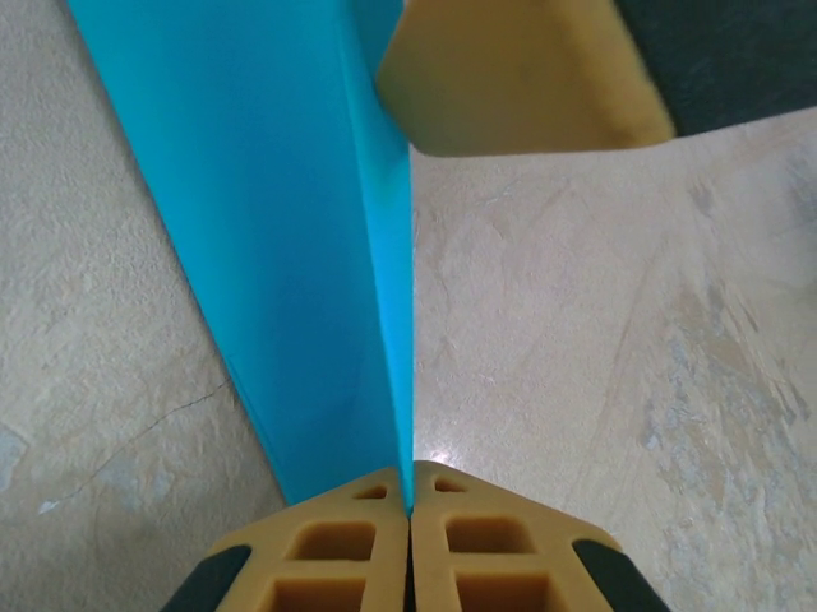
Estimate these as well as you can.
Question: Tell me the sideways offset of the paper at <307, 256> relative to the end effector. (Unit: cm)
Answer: 2.0 centimetres left

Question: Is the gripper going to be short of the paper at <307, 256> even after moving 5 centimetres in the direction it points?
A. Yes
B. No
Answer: B.

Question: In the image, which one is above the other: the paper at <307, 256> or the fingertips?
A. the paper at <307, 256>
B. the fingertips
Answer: A.

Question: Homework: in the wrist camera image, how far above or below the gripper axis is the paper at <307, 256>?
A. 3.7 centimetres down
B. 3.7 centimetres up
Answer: B.

